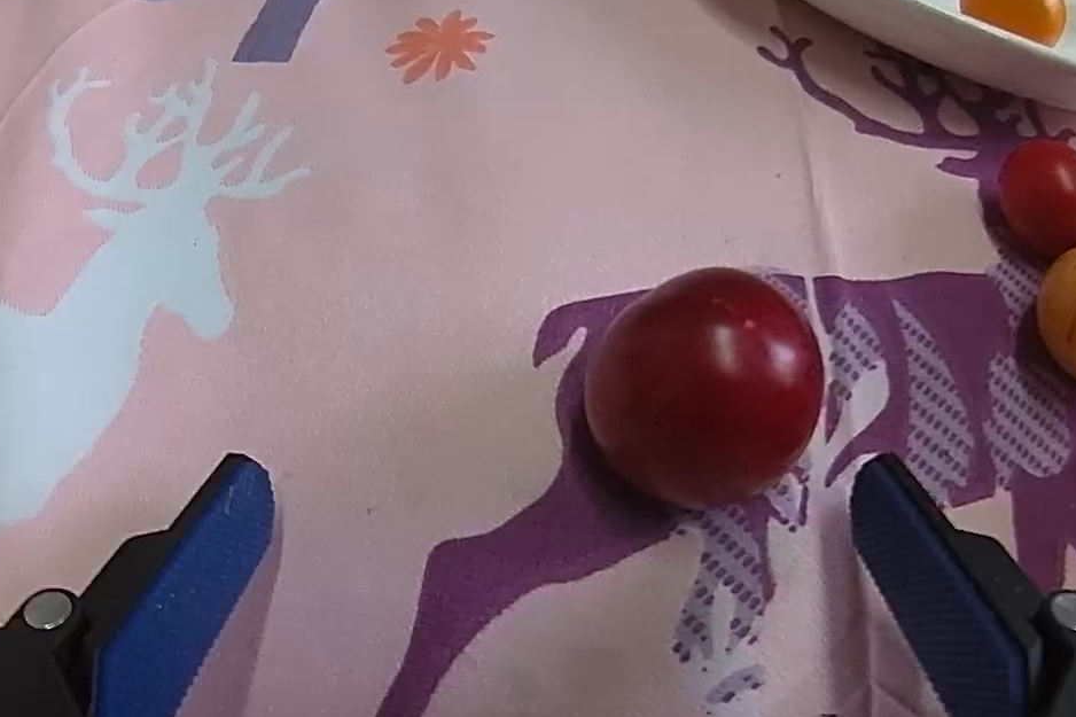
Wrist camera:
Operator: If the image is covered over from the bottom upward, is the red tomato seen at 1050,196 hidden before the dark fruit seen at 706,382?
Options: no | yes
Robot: no
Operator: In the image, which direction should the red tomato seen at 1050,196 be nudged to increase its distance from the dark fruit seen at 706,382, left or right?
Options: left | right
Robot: right
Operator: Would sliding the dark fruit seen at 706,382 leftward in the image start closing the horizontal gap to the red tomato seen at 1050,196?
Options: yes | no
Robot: no
